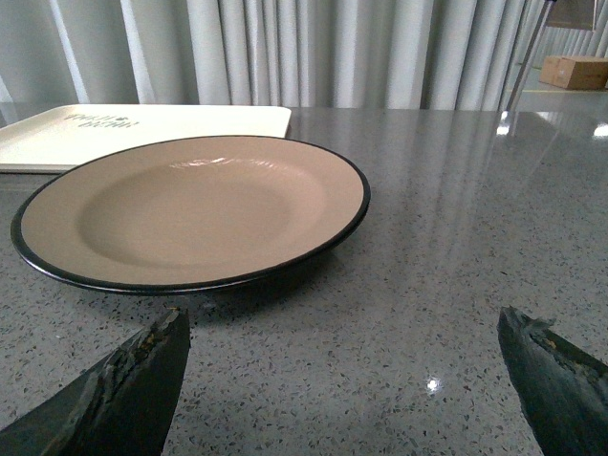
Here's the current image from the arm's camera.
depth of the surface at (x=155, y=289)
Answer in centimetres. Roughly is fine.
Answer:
about 17 cm
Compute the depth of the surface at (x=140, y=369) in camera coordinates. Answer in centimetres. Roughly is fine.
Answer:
about 7 cm
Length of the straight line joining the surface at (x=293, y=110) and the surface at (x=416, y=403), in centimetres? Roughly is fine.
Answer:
about 57 cm
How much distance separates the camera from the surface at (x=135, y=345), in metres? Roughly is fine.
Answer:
about 0.08 m
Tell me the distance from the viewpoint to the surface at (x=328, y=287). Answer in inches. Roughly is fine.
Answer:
about 10 in
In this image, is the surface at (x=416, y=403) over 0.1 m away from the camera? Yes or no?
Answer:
yes
